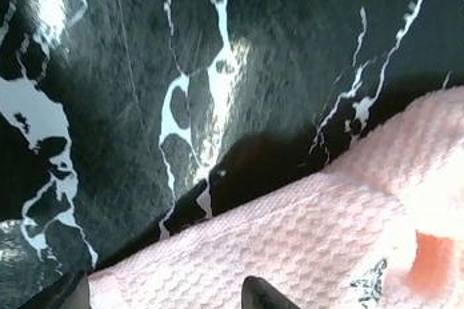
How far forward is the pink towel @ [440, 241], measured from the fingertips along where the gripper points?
About 1.9 in.
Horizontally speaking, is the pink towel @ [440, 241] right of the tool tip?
yes
